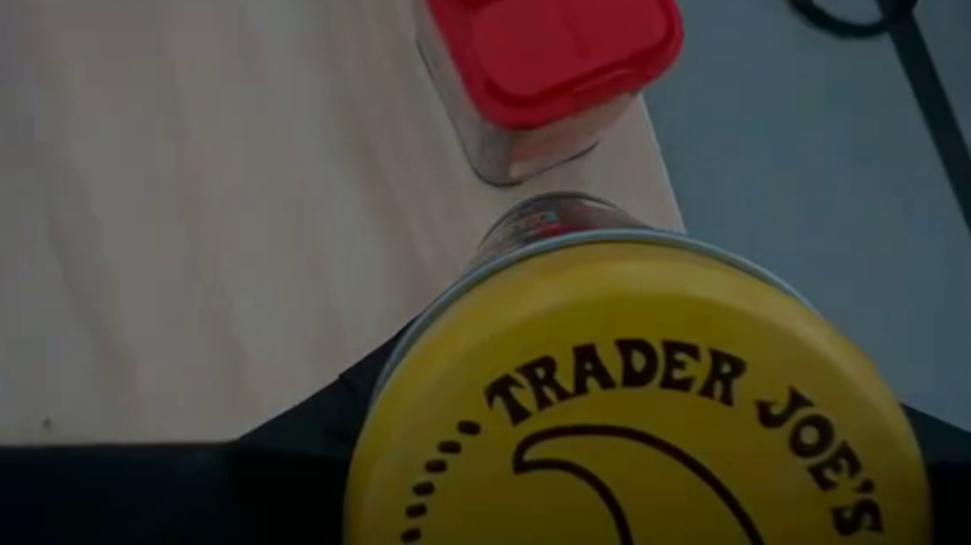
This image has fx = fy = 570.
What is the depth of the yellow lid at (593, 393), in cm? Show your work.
Real size ≈ 4.4 cm
Opposite edges: (379, 393), (890, 393)
Size in the image = 890 - 379 = 511 px
Depth = focal length · real size / size in the image = 570 · 4.4 / 511 = 4.9 cm
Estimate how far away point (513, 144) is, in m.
0.133
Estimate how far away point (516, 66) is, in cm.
11.1
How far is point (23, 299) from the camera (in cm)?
17.8
